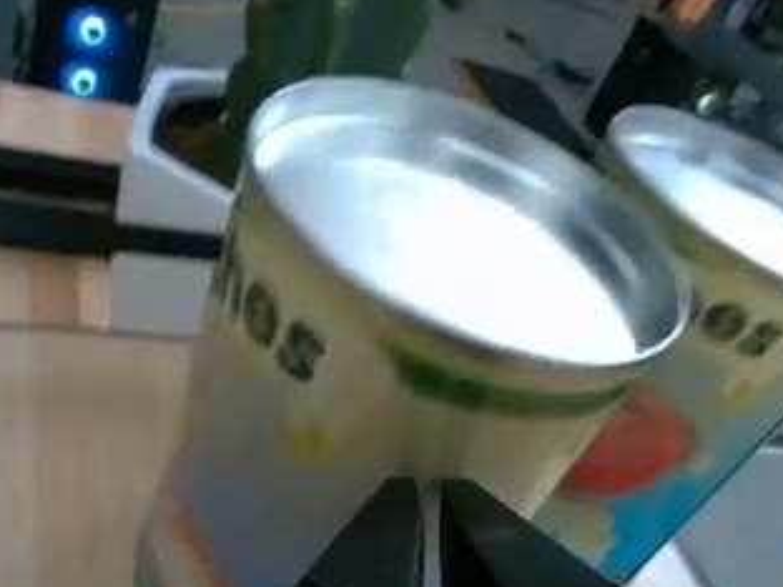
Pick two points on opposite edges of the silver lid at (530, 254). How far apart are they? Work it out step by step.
Actual size ≈ 7.1 cm
Opposite edges: (257, 118), (679, 329)
Size in the image = √((679 - 257)² + (329 - 118)²) = 472 px
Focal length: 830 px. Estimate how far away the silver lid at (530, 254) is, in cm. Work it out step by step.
Depth = focal length · actual size / size in the image = 830 · 7.1 / 472 = 12.5 cm
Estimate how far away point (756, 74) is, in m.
3.083
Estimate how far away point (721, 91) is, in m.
3.114
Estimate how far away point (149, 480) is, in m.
0.186
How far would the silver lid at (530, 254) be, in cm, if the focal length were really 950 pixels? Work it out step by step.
Depth = focal length · actual size / size in the image = 950 · 7.1 / 472 = 14.3 cm
